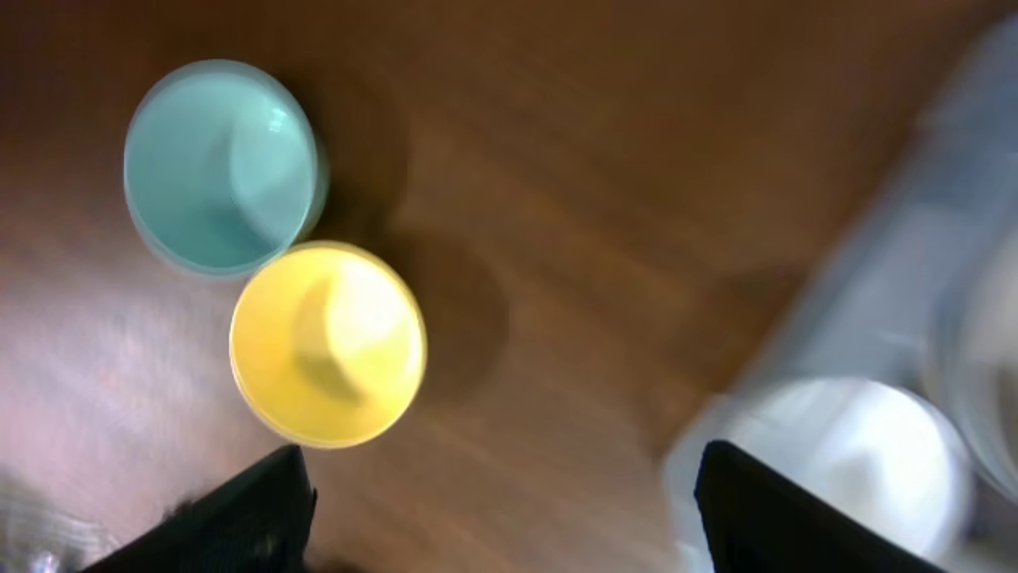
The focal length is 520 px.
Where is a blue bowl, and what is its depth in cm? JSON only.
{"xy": [225, 164], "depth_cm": 34.5}
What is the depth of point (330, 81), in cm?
33.8
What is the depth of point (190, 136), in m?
0.33
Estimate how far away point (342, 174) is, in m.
0.34
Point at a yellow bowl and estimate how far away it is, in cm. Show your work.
Location: (326, 331)
Edges: (328, 242), (328, 446)
Size in pixels = 446 - 242 = 204 px
Physical size: about 12.4 cm
Depth = focal length * physical size / size in pixels = 520 * 12.4 / 204 = 31.6 cm
